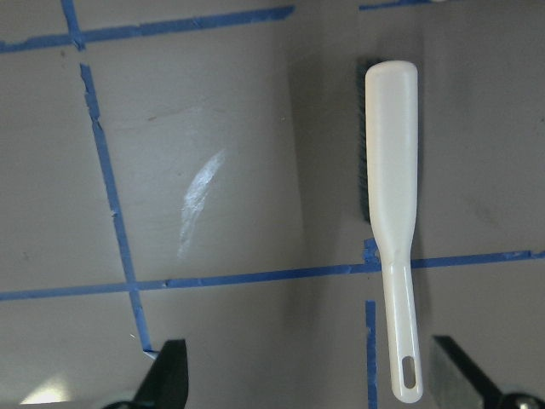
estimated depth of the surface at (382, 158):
304 millimetres
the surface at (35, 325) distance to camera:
425 millimetres
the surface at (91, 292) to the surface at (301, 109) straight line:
283 millimetres
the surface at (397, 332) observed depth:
332 millimetres
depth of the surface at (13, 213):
384 millimetres
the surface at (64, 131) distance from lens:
358 millimetres
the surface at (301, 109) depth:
346 millimetres
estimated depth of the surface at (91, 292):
410 millimetres
